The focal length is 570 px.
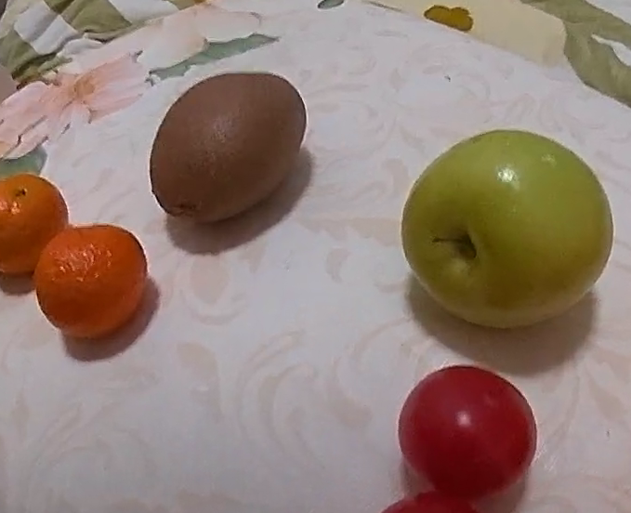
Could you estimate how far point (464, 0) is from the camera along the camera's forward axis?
0.69 meters

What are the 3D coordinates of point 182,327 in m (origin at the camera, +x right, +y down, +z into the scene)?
(-0.041, 0.020, 0.171)

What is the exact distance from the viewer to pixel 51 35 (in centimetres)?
88.1

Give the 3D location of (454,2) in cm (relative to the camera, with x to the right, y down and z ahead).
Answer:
(16.3, -34.6, 69.1)

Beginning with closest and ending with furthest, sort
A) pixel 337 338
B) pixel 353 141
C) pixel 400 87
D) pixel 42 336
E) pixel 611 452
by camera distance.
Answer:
1. pixel 611 452
2. pixel 337 338
3. pixel 42 336
4. pixel 353 141
5. pixel 400 87

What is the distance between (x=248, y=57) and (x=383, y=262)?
0.18 m

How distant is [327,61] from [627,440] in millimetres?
228

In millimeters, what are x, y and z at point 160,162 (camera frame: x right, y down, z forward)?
(-52, -34, 188)

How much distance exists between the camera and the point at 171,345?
0.546 ft

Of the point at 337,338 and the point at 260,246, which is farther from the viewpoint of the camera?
the point at 260,246

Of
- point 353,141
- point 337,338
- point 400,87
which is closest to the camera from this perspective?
point 337,338

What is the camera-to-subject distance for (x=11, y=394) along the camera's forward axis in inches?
6.47

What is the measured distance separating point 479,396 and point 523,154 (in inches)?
2.41

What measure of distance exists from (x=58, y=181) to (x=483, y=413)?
0.710 ft

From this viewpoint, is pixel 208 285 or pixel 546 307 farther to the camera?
pixel 208 285

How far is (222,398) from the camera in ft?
0.49

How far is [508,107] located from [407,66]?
58mm

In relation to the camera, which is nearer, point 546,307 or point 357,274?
point 546,307

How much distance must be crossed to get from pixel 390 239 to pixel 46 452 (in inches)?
4.91

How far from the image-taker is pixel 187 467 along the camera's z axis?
0.451ft

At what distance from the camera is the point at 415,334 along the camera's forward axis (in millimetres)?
157

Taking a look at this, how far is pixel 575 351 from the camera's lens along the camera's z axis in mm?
146

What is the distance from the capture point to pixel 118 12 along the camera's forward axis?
86.2 centimetres
